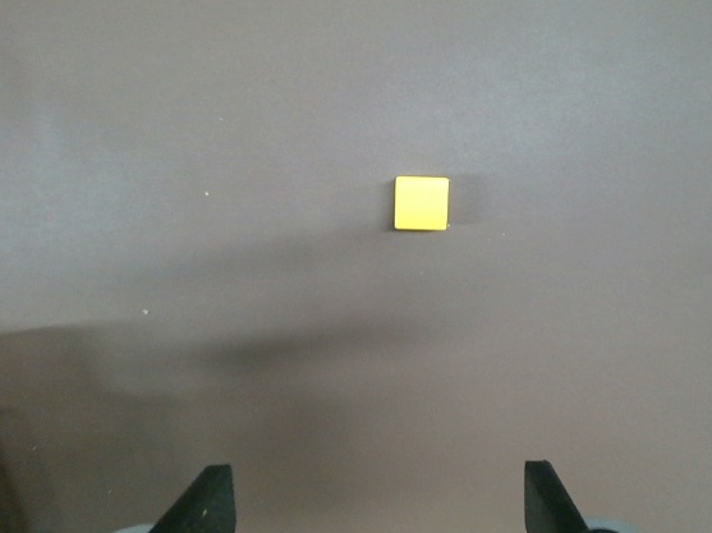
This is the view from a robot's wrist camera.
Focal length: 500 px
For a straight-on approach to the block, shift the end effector 2 centimeters to the right and 11 centimeters up.
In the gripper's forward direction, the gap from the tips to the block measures 32 centimeters.
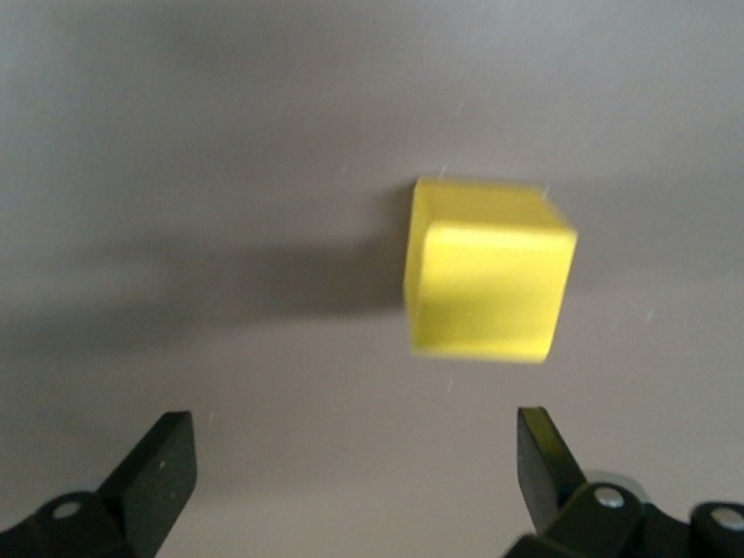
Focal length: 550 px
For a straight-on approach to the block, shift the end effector 4 centimeters to the right and 5 centimeters up.
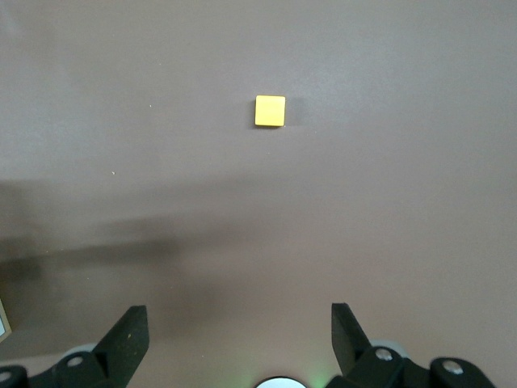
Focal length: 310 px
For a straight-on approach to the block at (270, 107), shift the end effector 3 centimeters to the right and 17 centimeters up.
